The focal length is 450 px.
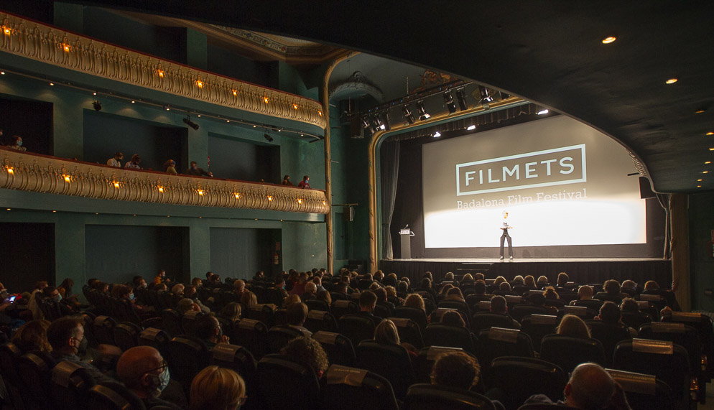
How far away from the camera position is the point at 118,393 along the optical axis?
2074 millimetres

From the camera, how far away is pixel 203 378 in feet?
6.40

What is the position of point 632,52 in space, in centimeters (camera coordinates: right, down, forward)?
(190, -105, 310)

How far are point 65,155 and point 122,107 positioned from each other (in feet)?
7.29

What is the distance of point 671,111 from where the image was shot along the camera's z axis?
4551 mm

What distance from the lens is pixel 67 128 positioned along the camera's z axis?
467 inches

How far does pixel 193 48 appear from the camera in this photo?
14797 mm

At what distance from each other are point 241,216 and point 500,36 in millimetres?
12694

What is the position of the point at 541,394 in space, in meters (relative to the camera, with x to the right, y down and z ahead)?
(0.97, 1.00, 2.37)

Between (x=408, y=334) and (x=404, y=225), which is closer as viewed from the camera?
(x=408, y=334)

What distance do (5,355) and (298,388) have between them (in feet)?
7.06

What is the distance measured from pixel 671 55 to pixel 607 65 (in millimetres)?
396

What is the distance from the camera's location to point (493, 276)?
1334 centimetres

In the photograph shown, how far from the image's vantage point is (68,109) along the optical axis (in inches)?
469

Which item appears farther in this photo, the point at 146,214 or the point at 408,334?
the point at 146,214

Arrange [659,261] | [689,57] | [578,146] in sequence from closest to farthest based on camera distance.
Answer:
[689,57] < [659,261] < [578,146]

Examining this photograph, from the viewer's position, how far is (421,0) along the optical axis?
7.52 ft

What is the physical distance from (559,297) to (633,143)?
2.61m

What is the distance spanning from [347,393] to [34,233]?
12.6 metres

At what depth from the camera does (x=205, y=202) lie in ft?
44.0

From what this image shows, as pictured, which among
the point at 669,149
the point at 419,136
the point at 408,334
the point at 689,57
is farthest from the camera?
the point at 419,136

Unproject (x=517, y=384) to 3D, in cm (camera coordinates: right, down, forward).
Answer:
(95, 106, 266)

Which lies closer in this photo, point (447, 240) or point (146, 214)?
point (146, 214)
